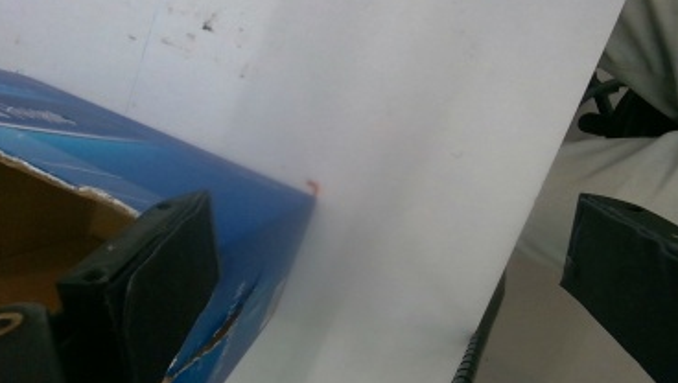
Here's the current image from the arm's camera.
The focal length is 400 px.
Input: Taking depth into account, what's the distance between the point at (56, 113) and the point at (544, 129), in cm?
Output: The distance is about 29.1 cm.
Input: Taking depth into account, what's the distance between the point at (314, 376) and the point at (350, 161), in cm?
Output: The distance is about 16.4 cm.
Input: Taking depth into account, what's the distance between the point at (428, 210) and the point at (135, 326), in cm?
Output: The distance is about 23.2 cm.
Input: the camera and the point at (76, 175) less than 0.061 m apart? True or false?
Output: False
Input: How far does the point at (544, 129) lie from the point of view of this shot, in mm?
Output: Maybe 262 mm.
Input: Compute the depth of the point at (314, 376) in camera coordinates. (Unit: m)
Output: Roughly 0.299 m.
